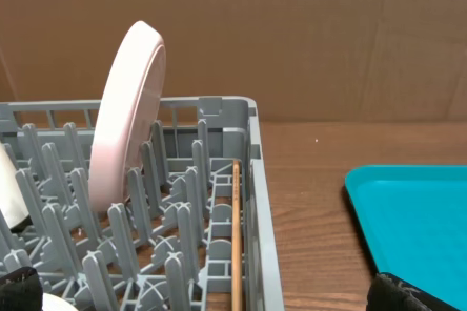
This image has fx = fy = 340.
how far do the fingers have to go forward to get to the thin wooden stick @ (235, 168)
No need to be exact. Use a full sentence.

The gripper's remaining advance to be level with the thin wooden stick @ (235, 168) is 12 in.

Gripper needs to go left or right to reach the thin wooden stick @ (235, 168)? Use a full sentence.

To grasp the thin wooden stick @ (235, 168), the jaws have to slide right.

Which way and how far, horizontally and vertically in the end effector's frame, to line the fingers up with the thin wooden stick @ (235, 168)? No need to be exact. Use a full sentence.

The sideways and vertical offset from the gripper's axis to the thin wooden stick @ (235, 168) is 1 in right and 5 in down.

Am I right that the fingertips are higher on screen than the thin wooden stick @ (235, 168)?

No.

